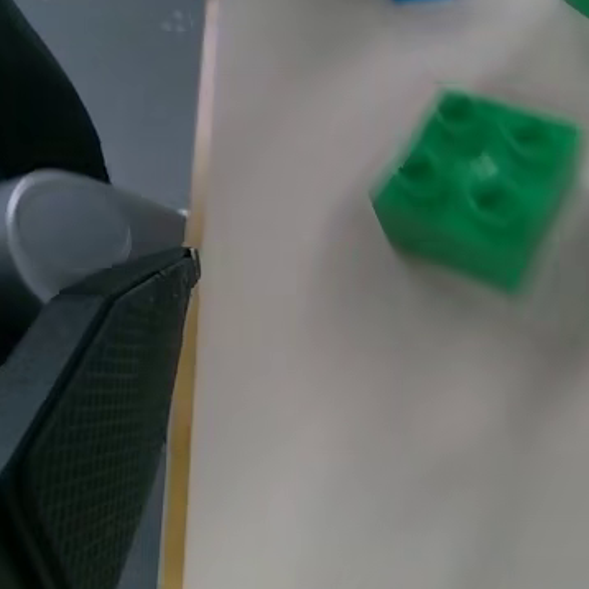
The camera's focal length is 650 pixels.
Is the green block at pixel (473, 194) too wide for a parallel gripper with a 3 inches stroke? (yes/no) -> no
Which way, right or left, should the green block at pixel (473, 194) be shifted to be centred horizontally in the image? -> left
